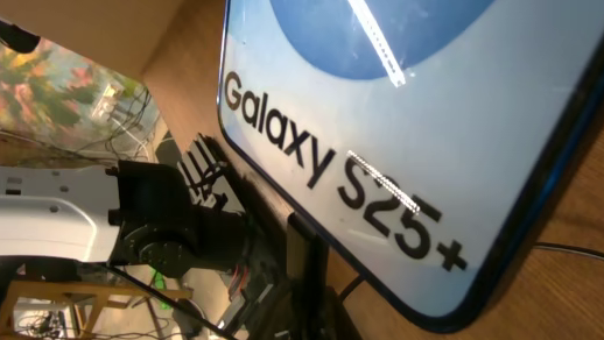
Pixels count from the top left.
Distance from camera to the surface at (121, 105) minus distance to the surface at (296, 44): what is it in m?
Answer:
Around 2.45 m deeper.
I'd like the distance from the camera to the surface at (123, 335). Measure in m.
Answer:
The depth is 2.09 m.
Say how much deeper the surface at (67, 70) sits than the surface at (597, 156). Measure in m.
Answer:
My estimate is 2.06 m.
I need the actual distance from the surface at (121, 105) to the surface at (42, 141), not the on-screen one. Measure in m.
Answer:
It's about 0.52 m.
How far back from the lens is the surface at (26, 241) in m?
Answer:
Close to 0.28 m.
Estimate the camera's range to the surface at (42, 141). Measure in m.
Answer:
Roughly 2.42 m.
